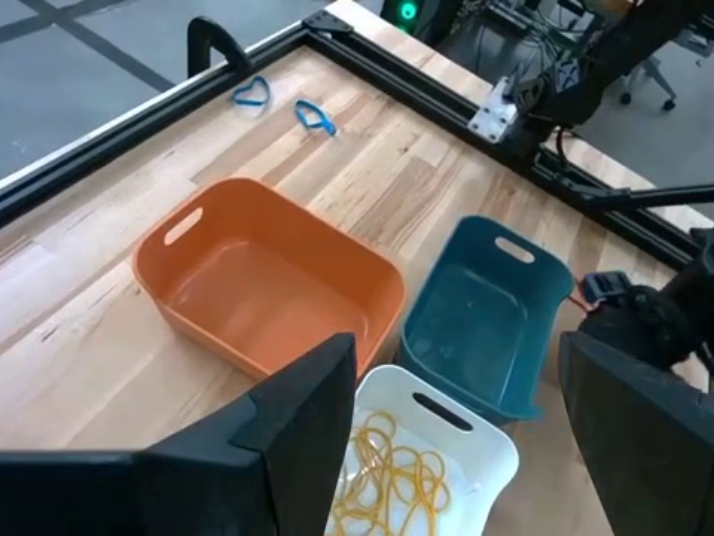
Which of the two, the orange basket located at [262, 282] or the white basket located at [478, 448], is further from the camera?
The orange basket

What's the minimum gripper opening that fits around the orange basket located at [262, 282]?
About 151 millimetres

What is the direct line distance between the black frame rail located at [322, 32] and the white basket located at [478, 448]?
About 666 millimetres

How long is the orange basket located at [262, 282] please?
About 220 millimetres

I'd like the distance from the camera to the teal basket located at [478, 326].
About 542 millimetres

